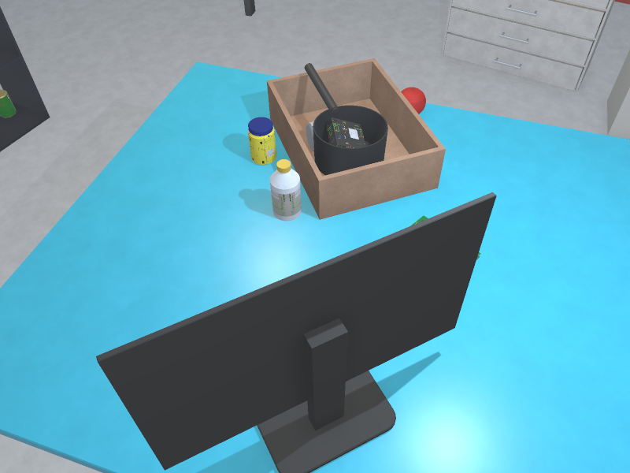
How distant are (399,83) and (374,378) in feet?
6.767

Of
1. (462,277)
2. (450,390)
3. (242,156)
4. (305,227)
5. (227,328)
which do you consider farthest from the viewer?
(242,156)

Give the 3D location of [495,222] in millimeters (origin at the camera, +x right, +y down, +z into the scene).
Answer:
(407, -31, 1265)

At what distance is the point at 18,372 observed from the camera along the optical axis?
103.7 cm

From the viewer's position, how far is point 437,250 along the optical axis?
0.777 metres

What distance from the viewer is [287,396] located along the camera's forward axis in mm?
866

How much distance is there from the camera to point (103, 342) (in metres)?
1.076

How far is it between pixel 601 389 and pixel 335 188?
63.7cm

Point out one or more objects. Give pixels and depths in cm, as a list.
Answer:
- jar (261, 140): 134.2 cm
- box (345, 133): 131.2 cm
- monitor (302, 348): 78.7 cm
- bottle (286, 191): 121.0 cm

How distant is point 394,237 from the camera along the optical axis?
2.312ft

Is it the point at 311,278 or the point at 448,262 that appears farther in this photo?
the point at 448,262

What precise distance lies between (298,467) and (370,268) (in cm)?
38.9

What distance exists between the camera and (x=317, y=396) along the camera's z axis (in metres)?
0.856

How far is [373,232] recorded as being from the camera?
125.2cm

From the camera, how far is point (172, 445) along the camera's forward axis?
2.631 feet

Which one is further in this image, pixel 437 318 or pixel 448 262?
pixel 437 318

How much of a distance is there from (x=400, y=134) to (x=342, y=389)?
2.534 ft

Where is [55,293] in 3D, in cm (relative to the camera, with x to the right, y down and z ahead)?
(-53.3, 11.7, 115.5)
